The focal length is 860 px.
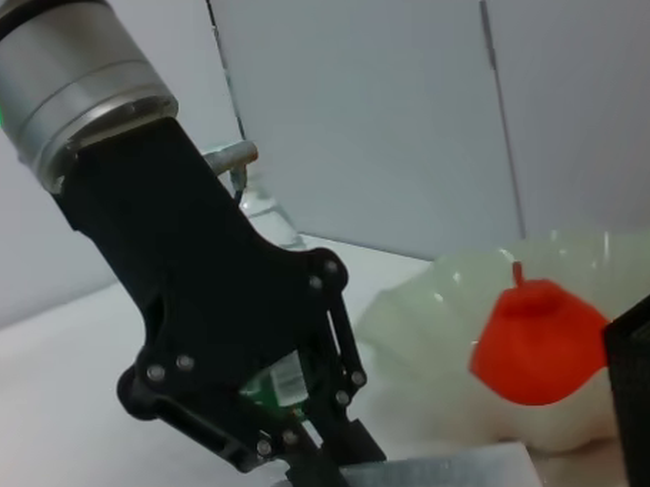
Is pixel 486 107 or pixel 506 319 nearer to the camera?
pixel 506 319

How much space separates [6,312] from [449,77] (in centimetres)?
49.1

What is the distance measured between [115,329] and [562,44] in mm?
447

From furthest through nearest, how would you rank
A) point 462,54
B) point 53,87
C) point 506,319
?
1. point 462,54
2. point 506,319
3. point 53,87

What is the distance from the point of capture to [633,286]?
1.742ft

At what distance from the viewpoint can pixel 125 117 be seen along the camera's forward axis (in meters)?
0.29

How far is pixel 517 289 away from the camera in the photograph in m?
0.46

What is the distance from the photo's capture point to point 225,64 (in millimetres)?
915

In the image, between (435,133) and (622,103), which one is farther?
(435,133)

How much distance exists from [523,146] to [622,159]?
0.08m

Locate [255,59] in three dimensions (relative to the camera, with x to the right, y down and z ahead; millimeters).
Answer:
(-70, -185, 860)

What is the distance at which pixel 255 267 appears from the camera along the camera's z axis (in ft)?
0.99

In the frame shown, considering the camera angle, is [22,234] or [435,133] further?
[22,234]

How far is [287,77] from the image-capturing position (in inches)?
32.37

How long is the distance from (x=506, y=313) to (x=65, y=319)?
0.50 metres

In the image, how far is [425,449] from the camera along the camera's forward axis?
46.7 cm

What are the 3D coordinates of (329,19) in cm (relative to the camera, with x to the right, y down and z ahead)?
(0.4, -19.2, 73.2)

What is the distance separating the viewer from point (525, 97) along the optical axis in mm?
584

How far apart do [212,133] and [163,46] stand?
105mm

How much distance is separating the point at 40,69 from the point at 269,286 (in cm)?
10.5

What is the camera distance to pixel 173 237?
0.959 ft

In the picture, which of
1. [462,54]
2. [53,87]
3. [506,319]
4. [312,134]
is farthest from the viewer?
[312,134]

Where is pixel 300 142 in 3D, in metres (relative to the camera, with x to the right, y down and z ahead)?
(-0.024, -0.100, 0.847)
